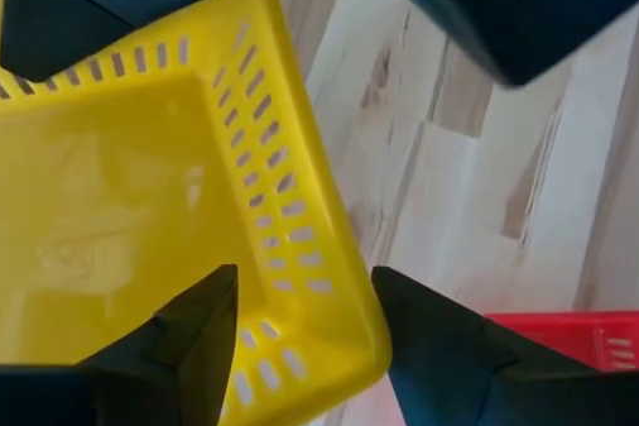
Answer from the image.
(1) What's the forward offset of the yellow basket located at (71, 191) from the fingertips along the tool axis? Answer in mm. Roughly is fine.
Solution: 97mm
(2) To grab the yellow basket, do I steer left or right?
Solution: left
